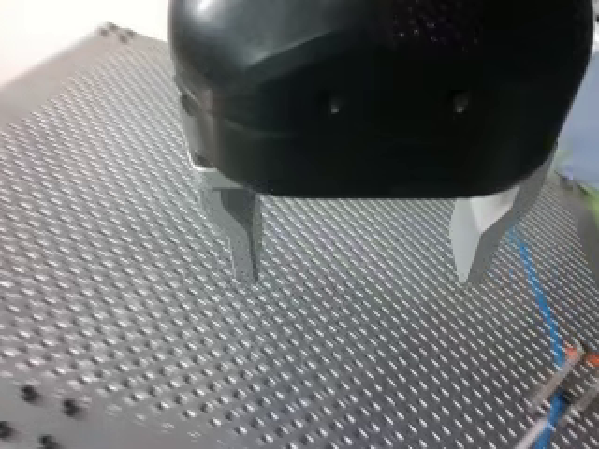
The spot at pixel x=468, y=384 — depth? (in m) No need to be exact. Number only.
0.51
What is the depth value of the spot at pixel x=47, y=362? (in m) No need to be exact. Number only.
0.43
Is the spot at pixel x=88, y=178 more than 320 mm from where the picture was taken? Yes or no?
yes
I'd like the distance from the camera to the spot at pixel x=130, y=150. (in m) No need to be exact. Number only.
0.68
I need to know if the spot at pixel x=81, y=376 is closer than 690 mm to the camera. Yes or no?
yes
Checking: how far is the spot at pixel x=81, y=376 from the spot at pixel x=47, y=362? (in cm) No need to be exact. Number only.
3
